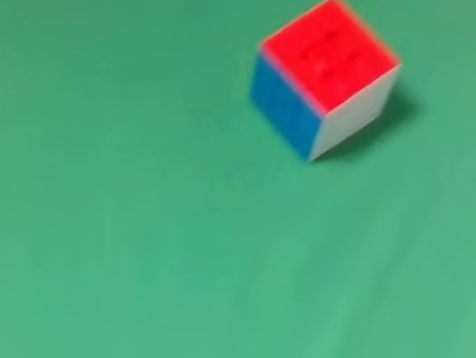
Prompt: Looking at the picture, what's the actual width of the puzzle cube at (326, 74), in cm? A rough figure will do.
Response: 8 cm

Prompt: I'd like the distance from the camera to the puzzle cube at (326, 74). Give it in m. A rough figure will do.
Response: 0.53 m

